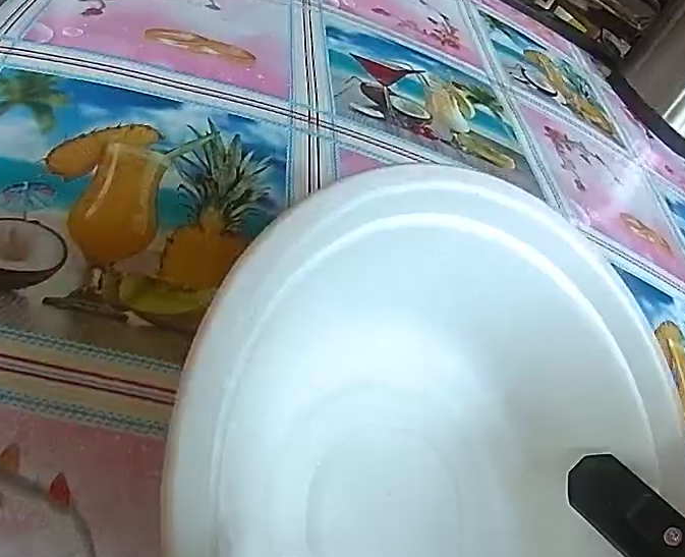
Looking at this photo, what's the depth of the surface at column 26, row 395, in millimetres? about 145 mm
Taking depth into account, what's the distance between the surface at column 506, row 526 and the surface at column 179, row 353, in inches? about 4.2 in
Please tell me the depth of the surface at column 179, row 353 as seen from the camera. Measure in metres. about 0.173 m
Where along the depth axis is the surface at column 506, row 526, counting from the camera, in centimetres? about 16.5 cm
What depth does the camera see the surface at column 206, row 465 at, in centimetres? about 9.2 cm
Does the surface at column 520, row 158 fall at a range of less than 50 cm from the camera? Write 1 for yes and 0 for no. 1
